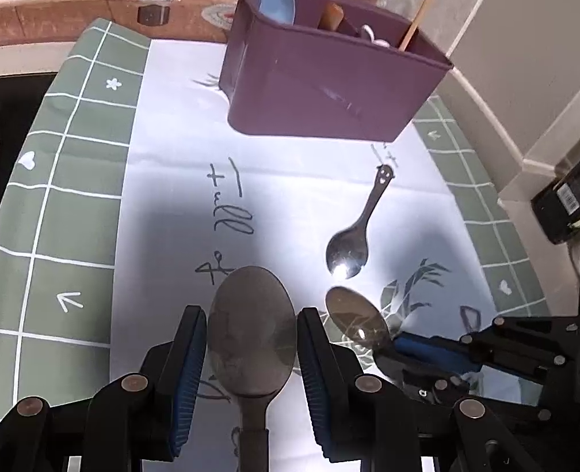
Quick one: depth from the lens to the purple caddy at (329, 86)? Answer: 25.6 centimeters
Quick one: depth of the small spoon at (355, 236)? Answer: 26.2 centimeters
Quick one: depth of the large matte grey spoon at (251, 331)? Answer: 12.8 centimeters
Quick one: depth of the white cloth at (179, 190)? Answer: 22.8 centimeters
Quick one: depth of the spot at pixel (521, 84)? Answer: 32.8 centimeters
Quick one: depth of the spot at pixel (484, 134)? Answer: 38.1 centimeters
